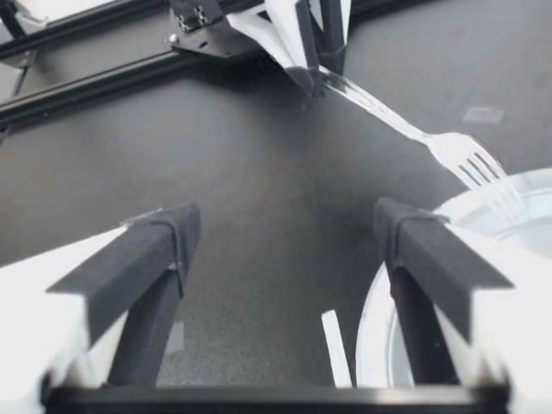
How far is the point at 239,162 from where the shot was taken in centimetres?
47.7

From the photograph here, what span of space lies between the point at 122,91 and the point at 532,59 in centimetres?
41.9

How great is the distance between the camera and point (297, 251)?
39.3 centimetres

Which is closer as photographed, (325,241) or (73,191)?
(325,241)

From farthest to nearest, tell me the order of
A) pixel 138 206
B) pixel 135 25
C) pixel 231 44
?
pixel 135 25 > pixel 231 44 > pixel 138 206

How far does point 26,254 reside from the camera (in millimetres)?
471

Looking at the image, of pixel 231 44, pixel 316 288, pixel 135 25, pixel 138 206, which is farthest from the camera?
pixel 135 25

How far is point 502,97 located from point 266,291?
250 mm

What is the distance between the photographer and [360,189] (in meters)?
0.417

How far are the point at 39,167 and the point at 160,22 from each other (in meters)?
0.270

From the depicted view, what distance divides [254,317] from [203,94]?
0.287 meters

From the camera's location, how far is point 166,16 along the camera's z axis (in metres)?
0.718

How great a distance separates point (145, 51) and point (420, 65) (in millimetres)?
339

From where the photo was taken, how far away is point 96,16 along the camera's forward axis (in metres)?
0.751

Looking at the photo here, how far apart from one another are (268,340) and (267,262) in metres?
0.064

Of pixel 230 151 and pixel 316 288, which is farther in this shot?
pixel 230 151

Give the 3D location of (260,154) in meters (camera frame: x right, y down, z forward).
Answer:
(-0.011, -0.052, 0.477)

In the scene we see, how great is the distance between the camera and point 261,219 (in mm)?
424

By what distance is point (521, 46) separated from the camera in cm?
48.2

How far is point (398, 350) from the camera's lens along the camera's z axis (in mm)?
313

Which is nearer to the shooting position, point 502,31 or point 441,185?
point 441,185

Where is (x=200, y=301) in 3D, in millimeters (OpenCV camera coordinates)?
(-51, 61, 385)

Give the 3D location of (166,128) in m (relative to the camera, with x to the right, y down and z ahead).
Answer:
(-0.105, -0.085, 0.543)
